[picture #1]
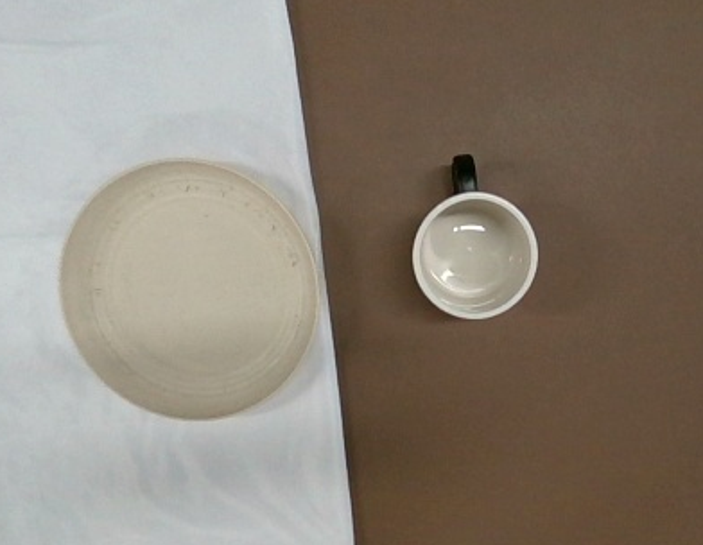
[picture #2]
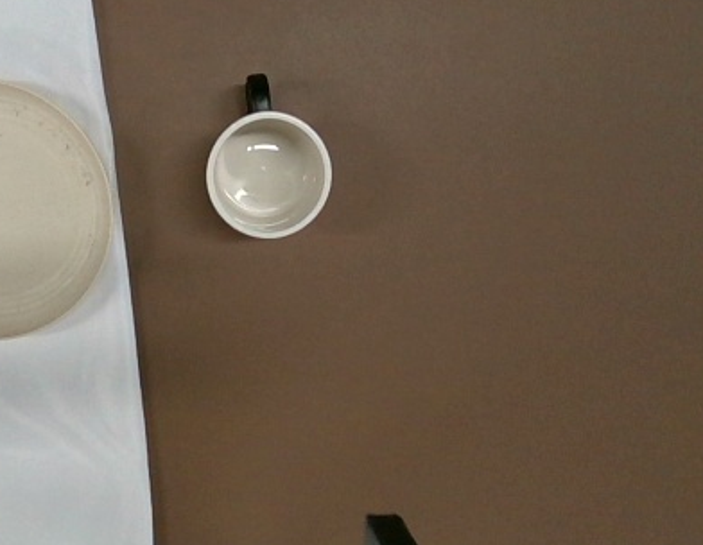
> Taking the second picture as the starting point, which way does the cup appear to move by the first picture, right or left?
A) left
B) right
B) right
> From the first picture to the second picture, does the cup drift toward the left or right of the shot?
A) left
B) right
A) left
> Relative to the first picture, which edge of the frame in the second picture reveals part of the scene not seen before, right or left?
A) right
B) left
A) right
